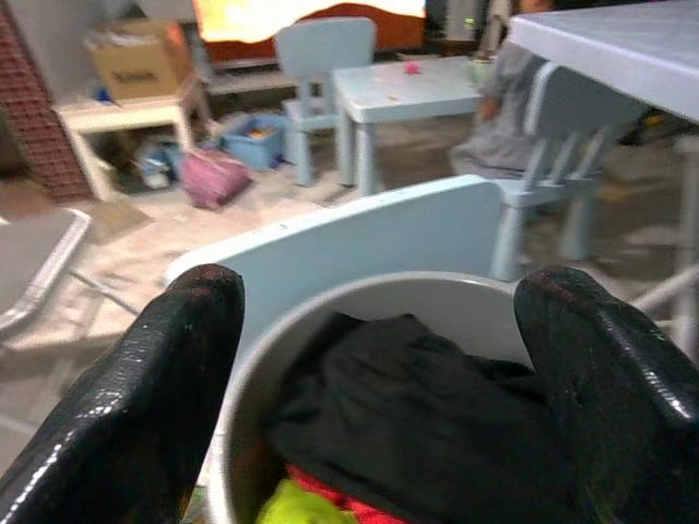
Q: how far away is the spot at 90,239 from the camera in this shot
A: 952 mm.
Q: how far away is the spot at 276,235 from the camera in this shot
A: 426 mm.
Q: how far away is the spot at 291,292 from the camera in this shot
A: 455 mm.
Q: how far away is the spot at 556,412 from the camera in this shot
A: 85 mm.
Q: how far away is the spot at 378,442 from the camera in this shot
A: 317 mm.
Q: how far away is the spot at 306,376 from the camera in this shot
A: 393 mm.
